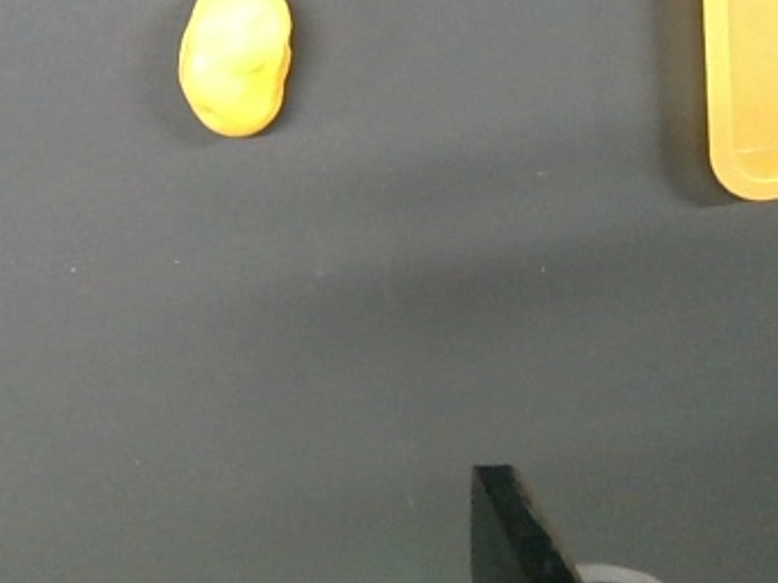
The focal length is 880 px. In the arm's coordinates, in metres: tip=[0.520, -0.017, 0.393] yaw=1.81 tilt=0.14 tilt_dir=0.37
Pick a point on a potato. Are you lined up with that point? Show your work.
Potato: at (237, 60)
Where the gripper would land: (243, 153)
Offset right in the picture ≈ -0.001 m
Offset up in the picture ≈ 0.061 m
Picture right, in the arm's axes = (cos(yaw), sin(yaw)) = (cos(1.81), sin(1.81)) = (-0.237, 0.972)
Picture up, in the arm's axes = (-sin(yaw), cos(yaw)) = (-0.972, -0.237)
Move = offset right × picture right + offset up × picture up = -0.001 × (-0.237, 0.972) + 0.061 × (-0.972, -0.237) = (-0.059, -0.015) m
New position = tip + move = (0.520, -0.017) + (-0.059, -0.015) = (0.461, -0.032) m
Length of the move = √((-0.059)² + (-0.015)²) = 0.061 m
Lined up (within 0.02 m)? 0.061 ≥ 0.02, so no
